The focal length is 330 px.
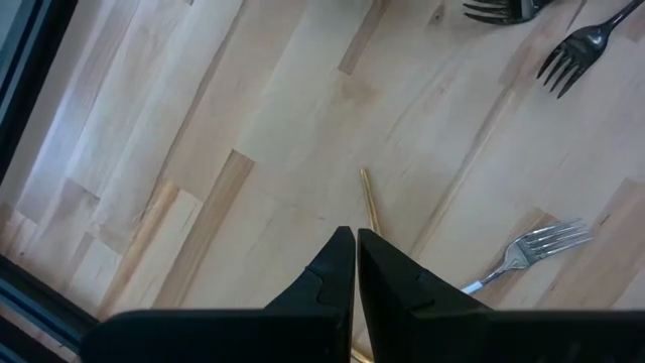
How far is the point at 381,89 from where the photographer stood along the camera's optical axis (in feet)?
0.81

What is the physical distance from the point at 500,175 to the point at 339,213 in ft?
0.40

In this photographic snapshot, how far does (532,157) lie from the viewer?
9.26 inches

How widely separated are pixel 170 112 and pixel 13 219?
0.19m

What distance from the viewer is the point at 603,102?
0.742 ft

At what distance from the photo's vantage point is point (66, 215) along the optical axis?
0.30 meters

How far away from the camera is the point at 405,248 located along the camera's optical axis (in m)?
0.25

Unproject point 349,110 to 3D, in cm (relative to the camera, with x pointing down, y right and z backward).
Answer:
(-5.8, 1.9, -25.3)

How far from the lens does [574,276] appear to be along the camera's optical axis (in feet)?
0.77

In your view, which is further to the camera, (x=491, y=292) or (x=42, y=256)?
(x=42, y=256)

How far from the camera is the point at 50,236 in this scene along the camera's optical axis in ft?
0.99

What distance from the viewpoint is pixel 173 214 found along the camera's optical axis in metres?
0.28

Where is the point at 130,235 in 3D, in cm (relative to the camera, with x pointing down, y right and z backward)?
(4.5, -17.3, -28.9)

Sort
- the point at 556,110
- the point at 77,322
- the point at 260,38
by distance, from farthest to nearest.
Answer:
the point at 77,322, the point at 260,38, the point at 556,110

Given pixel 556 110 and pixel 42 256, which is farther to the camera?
pixel 42 256

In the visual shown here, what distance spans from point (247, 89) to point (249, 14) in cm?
5.9

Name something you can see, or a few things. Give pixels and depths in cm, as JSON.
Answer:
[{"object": "gold utensil", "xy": [370, 202], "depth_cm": 25.4}, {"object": "silver fork", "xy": [533, 245], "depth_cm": 23.8}]

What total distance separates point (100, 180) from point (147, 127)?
68mm
